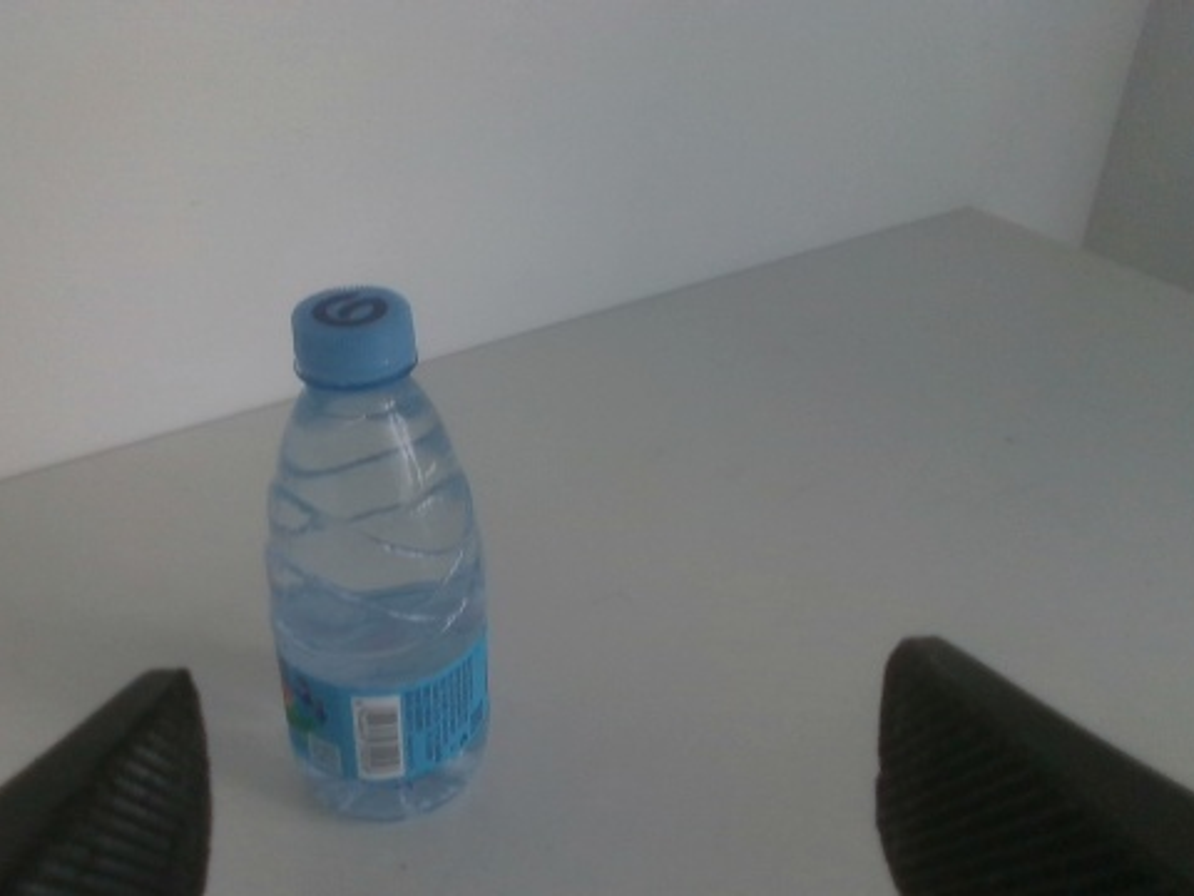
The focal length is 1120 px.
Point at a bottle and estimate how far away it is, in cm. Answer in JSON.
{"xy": [374, 561], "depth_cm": 32.0}
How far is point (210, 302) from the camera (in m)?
0.549
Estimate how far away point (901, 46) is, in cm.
70.3
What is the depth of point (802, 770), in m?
0.382
